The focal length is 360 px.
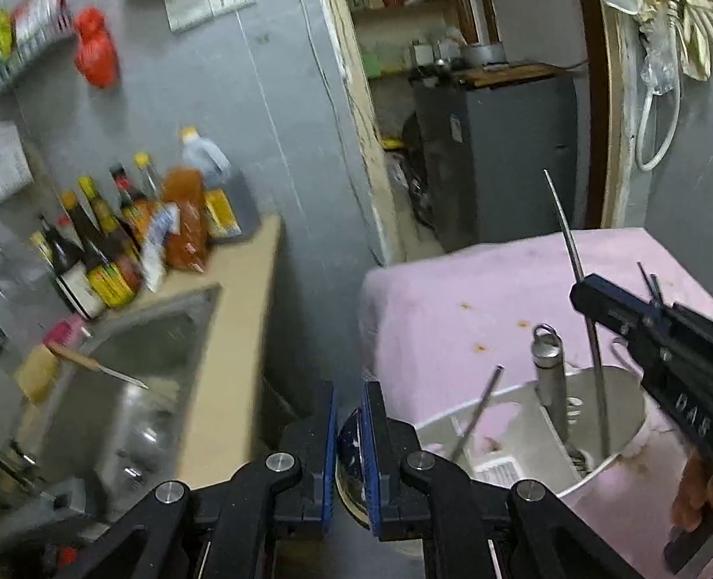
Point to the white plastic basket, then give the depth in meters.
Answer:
(525, 419), 0.197 meters

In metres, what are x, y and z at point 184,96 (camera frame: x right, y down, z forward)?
(-0.335, -0.384, 0.568)

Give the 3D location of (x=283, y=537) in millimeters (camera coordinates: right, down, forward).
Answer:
(-15, 53, 62)

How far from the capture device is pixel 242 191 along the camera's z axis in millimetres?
656

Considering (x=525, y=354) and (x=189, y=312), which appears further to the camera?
(x=189, y=312)

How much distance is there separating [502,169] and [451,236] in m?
0.498

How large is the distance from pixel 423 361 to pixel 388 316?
0.302 feet

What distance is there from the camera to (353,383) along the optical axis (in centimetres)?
110.2

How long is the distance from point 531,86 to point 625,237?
0.780 meters

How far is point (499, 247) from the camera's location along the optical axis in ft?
1.586

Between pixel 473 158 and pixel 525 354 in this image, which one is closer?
pixel 525 354

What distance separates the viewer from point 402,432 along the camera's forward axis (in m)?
0.095

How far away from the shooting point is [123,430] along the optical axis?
534 millimetres

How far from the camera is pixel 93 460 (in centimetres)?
45.6

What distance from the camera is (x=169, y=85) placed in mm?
547

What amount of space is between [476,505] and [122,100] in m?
0.821

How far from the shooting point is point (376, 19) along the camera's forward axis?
4.954 feet

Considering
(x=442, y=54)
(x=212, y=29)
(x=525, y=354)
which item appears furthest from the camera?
(x=442, y=54)
